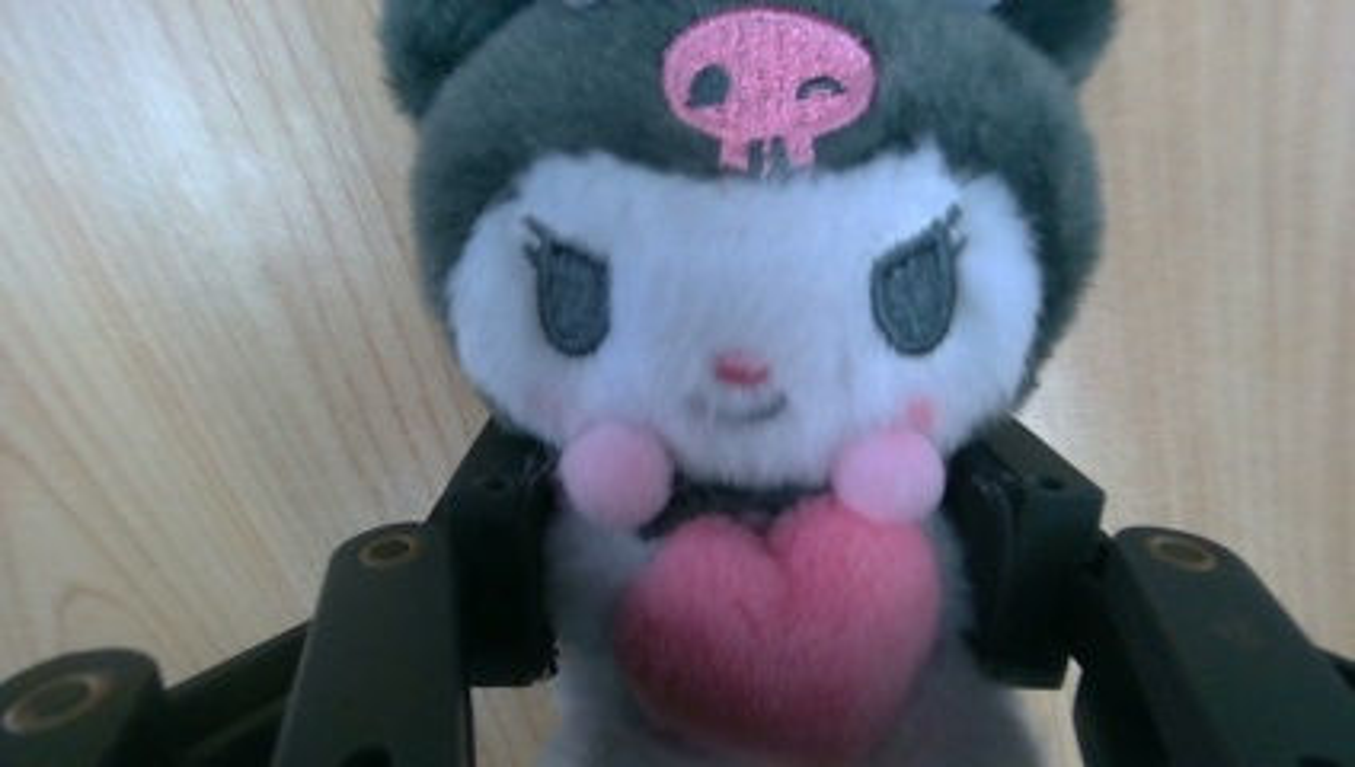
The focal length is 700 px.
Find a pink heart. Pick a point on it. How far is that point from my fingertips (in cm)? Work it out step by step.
Where the fingertips would meet: pixel (731, 423), depth ≈ 11.2 cm
Pink heart: pixel (778, 631), depth ≈ 6.8 cm
Forward = object depth − fingertip depth = 6.8 − 11.2 = -4.4 cm
Right of the fingertips ≈ 0.1 cm
Down from the fingertips ≈ 1.8 cm
Straight-line distance = √(forward² + right² + down²) = √((-4.4)² + 0.1² + 1.8²) = 4.8 cm
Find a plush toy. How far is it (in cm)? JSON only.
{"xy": [743, 337], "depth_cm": 6.9}
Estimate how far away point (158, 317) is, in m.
0.112
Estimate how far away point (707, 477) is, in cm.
7.5
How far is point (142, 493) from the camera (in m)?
0.119
